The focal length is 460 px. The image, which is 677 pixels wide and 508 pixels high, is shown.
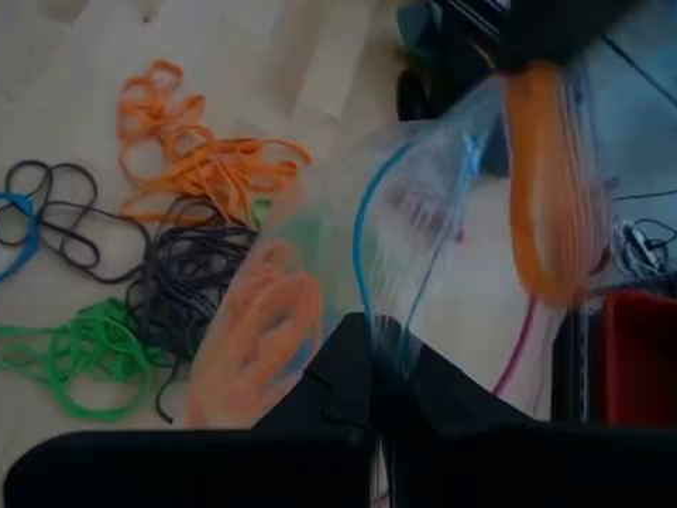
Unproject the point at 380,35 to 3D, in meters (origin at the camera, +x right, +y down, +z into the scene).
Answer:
(0.044, -0.234, 0.494)

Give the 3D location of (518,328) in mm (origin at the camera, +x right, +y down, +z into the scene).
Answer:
(183, 76, 472)

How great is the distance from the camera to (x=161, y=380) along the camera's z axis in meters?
0.279

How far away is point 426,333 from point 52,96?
33.9 centimetres

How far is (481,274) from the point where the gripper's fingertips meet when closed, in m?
0.382

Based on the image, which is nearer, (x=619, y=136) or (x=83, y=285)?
(x=83, y=285)

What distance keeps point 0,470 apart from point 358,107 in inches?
15.19

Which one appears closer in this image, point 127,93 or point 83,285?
point 83,285

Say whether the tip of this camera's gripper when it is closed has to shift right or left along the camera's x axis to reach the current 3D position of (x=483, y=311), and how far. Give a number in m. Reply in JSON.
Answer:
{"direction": "right", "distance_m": 0.134}

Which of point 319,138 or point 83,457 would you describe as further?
point 319,138

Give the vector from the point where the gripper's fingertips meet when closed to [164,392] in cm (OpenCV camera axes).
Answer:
(-11.5, 6.7, 17.0)

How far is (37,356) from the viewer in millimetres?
251

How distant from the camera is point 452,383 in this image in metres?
0.069

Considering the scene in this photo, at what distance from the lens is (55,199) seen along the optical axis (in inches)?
11.04

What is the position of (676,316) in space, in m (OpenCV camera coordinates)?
(0.894, 0.167, 1.229)

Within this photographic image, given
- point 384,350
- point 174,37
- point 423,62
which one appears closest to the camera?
point 384,350

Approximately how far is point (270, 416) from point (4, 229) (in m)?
0.276

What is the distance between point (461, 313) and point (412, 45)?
283 mm

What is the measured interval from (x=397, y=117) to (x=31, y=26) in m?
0.317

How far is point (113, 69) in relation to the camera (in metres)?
0.326

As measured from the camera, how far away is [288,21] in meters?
0.429

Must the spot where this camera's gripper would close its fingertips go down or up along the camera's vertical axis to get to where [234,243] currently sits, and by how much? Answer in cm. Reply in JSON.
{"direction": "up", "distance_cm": 2.7}

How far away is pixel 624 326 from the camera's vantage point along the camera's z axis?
4.168 ft

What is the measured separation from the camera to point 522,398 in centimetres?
44.6

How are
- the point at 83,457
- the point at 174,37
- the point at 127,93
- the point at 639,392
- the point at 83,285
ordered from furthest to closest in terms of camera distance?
the point at 639,392 > the point at 174,37 > the point at 127,93 > the point at 83,285 > the point at 83,457

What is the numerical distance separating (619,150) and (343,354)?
290.7 cm

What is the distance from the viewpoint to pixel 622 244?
218.0 cm
